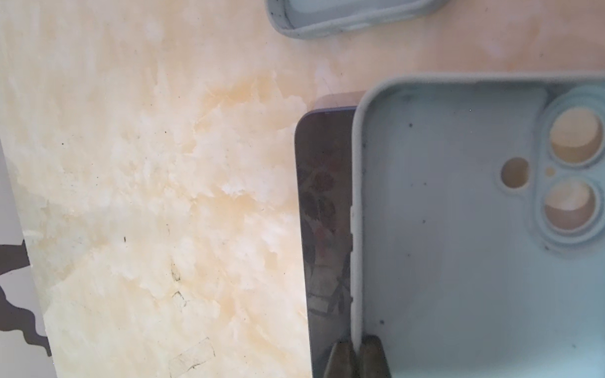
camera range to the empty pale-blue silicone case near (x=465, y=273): 9.0 cm
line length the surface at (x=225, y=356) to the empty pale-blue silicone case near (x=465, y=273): 17.2 cm
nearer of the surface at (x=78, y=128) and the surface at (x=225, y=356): the surface at (x=225, y=356)
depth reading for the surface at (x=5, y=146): 39.7 cm
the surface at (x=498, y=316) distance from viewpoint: 9.0 cm
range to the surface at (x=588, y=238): 7.9 cm
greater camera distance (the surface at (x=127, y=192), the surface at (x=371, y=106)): the surface at (x=127, y=192)
